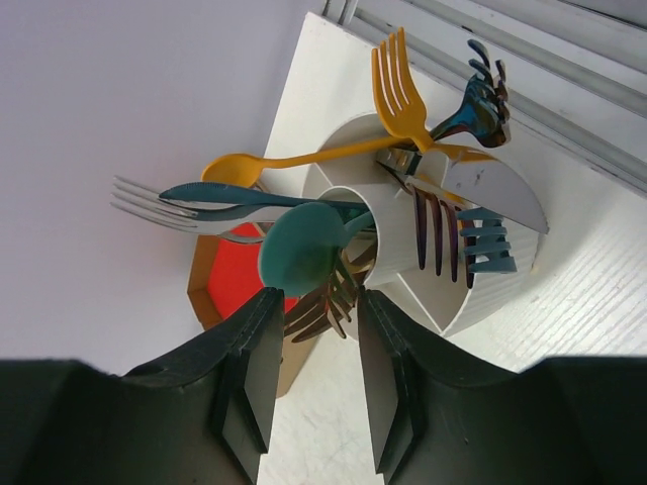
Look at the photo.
Looking at the white holder seen at x=485, y=297 and the iridescent fork seen at x=339, y=288, what sits nearer the lens is the iridescent fork.
Looking at the surface at x=91, y=94 and the surface at x=616, y=115, the camera sits closer to the surface at x=616, y=115.
The camera is separated from the surface at x=419, y=435 by 62 mm.
Of the surface at x=270, y=47 and the surface at x=423, y=39, the one nearer the lens is the surface at x=423, y=39.
From where the picture was taken, the surface at x=35, y=39 is about 317 mm away.
Taking depth into account, the iridescent fork seen at x=339, y=288 and the white holder seen at x=485, y=297 are 87 mm apart.
The z-distance from the camera to the surface at x=68, y=354 is 556 mm.
